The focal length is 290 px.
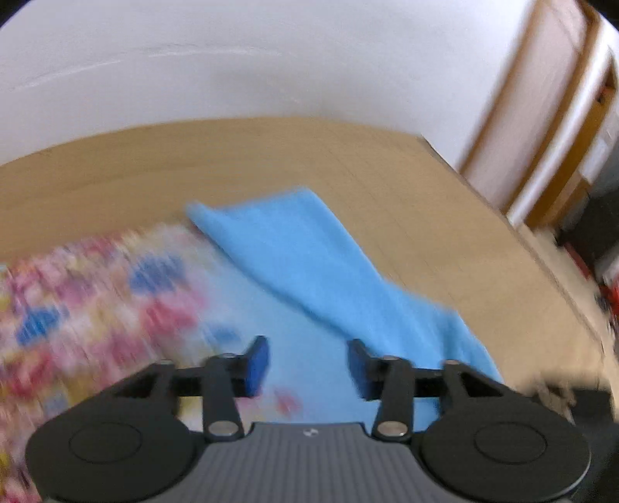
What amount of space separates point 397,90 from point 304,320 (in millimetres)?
688

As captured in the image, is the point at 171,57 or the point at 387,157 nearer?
the point at 171,57

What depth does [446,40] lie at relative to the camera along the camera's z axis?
21.40 inches

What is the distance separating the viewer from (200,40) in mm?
394

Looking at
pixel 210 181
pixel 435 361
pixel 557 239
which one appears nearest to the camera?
pixel 435 361

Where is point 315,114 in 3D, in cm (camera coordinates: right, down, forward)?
(0.8, -37.1, 62.5)

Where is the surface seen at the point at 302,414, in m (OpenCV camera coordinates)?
(-0.007, 0.115, 0.209)

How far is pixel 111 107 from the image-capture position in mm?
400

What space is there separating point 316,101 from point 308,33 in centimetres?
17.4

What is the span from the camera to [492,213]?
0.547 m

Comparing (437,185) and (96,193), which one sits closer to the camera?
(96,193)

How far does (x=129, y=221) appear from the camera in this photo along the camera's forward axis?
292 millimetres

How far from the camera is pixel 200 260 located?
0.930ft

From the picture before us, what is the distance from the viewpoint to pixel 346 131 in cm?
60.6

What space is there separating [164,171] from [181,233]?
0.142 m

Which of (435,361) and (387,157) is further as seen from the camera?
(387,157)

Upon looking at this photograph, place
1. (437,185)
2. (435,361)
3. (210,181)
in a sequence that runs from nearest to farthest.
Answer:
(435,361)
(210,181)
(437,185)

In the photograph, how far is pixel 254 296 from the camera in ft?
0.899

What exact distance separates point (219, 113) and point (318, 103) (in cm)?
23.5

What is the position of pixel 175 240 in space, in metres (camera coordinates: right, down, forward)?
(-0.149, -0.032, 0.291)

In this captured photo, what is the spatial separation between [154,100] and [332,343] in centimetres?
55.4

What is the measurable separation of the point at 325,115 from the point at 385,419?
70.7 cm

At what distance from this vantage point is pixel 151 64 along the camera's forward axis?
0.384 meters
